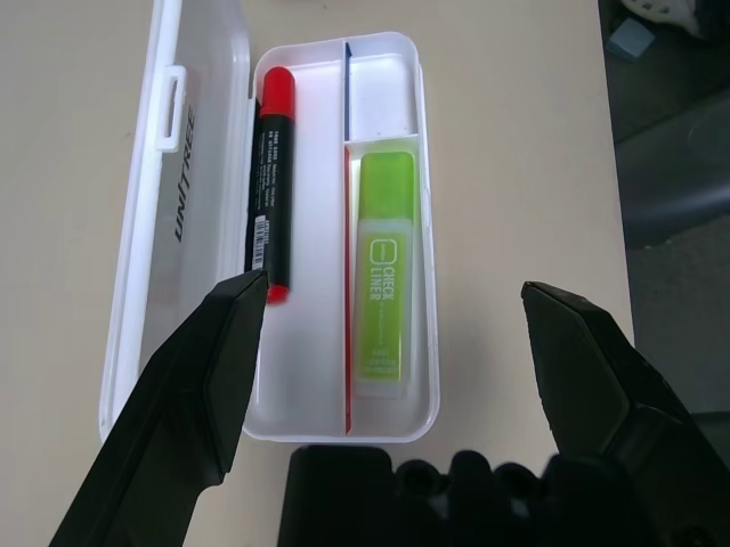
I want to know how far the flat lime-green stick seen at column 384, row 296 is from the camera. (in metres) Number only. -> 0.20
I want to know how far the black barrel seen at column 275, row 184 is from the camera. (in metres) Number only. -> 0.22
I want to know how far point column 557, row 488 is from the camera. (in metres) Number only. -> 0.06
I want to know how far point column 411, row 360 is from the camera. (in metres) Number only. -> 0.20
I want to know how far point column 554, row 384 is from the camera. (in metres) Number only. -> 0.10
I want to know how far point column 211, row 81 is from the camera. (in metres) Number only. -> 0.19
